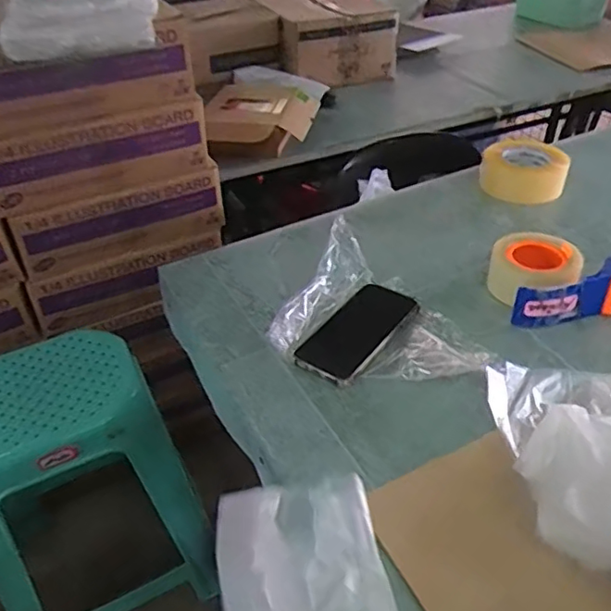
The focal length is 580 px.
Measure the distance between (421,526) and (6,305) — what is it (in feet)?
3.56

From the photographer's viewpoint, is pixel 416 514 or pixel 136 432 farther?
pixel 136 432

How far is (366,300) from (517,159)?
0.44 m

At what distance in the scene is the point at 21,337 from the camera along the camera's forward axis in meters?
1.33

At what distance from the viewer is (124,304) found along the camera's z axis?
138.7 cm

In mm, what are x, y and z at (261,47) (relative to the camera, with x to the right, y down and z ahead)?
(-148, -868, 1964)

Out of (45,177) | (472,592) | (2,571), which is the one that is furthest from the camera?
(45,177)

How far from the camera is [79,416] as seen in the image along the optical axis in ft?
3.41

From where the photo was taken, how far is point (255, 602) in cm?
38.3

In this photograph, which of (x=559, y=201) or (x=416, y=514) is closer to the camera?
(x=416, y=514)

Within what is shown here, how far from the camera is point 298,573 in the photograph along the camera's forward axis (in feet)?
1.41

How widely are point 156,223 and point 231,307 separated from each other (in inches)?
25.40

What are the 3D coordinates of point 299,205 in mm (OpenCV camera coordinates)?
(-17, -290, 1683)

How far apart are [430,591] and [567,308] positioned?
0.38 meters

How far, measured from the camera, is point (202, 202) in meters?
1.32

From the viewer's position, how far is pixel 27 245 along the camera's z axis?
1.25 m

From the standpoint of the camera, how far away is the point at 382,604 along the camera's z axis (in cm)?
40.3

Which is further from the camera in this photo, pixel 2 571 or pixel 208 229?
pixel 208 229

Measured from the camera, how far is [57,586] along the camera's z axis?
1.70 metres

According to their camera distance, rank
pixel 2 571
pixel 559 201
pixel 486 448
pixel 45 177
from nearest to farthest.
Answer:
pixel 486 448 → pixel 559 201 → pixel 2 571 → pixel 45 177

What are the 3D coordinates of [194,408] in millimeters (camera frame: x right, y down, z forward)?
(-315, 294, 1662)

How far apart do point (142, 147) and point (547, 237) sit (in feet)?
2.94

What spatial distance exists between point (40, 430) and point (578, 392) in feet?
2.84
